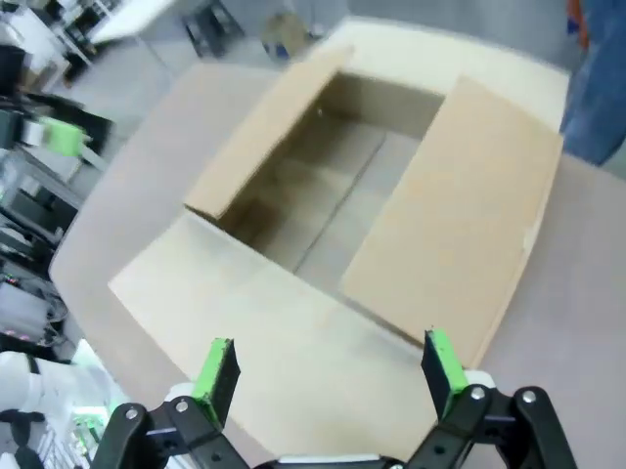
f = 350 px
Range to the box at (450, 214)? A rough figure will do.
about 26 cm

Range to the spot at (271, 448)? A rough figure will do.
about 23 cm

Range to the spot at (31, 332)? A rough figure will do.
about 158 cm

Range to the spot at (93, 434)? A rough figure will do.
about 54 cm

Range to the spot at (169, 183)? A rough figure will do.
about 58 cm

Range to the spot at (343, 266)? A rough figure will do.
about 41 cm

